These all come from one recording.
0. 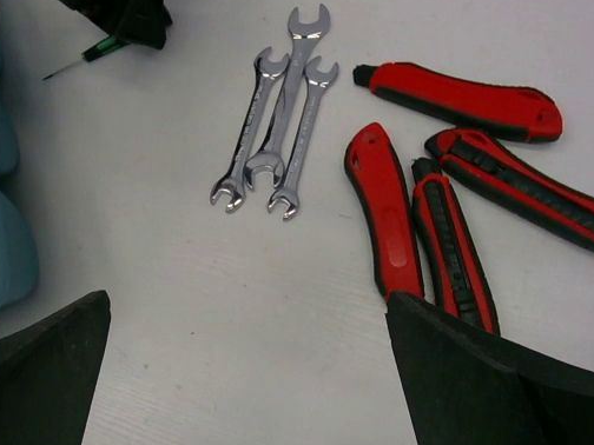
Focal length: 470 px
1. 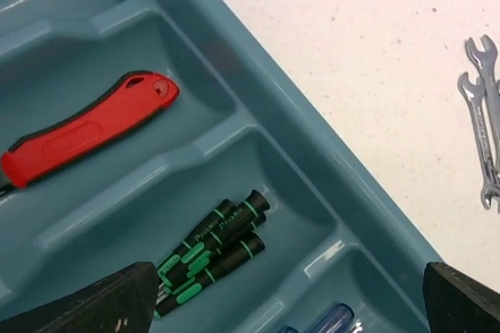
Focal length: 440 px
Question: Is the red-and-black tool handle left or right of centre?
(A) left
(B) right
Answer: (A)

